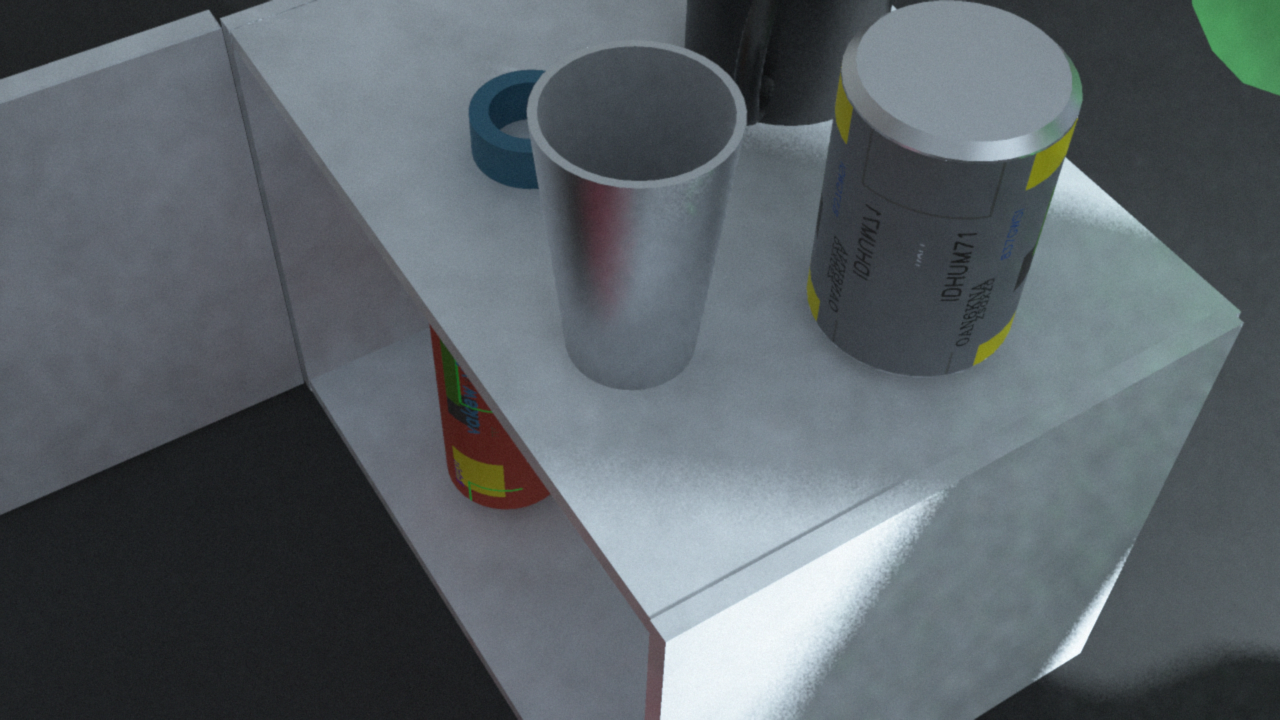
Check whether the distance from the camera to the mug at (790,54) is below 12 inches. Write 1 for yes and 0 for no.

0

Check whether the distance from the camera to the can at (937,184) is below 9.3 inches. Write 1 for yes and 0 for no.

0

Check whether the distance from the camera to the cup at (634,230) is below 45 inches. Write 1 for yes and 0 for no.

1

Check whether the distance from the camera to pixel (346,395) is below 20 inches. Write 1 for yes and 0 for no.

0

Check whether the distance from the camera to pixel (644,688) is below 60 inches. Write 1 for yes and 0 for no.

1

